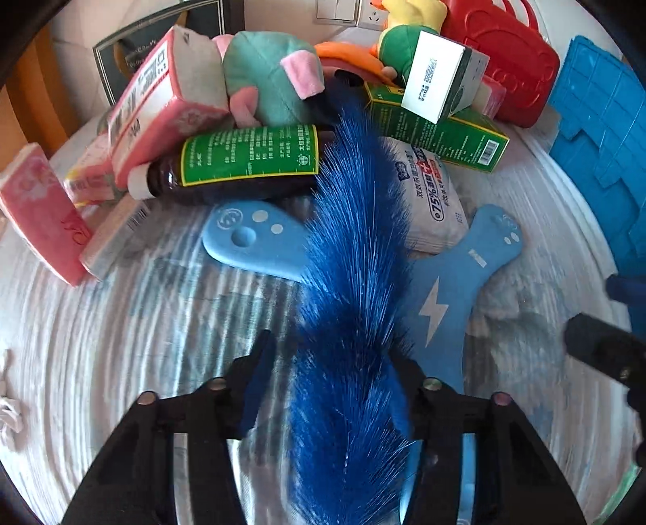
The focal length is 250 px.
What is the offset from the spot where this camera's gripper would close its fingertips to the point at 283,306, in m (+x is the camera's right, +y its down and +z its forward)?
(-0.021, -0.017, 0.004)

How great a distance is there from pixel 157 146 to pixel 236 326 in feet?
0.416

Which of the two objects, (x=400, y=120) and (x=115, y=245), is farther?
(x=400, y=120)

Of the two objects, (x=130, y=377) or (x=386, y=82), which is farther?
(x=386, y=82)

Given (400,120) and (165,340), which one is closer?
(165,340)

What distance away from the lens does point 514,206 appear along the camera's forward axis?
7.64 inches

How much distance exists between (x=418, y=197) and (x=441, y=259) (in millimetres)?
46

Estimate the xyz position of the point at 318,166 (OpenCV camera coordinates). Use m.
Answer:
(-0.002, -0.060, 0.131)

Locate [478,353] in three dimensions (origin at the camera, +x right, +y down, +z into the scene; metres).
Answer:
(0.097, 0.050, 0.126)

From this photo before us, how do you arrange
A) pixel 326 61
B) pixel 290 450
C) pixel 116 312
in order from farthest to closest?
pixel 326 61 > pixel 116 312 > pixel 290 450

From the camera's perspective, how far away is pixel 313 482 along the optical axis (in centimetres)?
7.7

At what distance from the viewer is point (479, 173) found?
8.33 inches

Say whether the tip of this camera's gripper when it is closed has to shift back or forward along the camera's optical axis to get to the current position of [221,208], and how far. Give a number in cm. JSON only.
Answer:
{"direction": "forward", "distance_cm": 2.5}

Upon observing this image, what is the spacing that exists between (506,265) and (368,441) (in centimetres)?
16.7

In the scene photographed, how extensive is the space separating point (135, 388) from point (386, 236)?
162mm

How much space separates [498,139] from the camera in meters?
0.175

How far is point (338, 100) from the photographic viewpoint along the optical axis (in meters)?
0.139

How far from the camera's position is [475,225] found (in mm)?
157

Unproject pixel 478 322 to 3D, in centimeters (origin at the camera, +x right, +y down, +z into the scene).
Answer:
(10.1, 3.1, 13.6)

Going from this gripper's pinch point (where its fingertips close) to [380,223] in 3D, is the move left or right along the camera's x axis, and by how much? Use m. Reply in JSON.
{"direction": "right", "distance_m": 0.027}

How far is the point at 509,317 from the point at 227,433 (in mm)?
181

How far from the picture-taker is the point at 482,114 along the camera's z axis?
0.629 ft

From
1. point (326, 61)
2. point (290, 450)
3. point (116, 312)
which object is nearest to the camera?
point (290, 450)

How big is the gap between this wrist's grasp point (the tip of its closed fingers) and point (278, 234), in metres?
0.067

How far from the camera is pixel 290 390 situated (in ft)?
0.375

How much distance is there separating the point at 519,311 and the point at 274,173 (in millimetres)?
194

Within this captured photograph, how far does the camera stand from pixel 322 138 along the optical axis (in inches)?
5.15
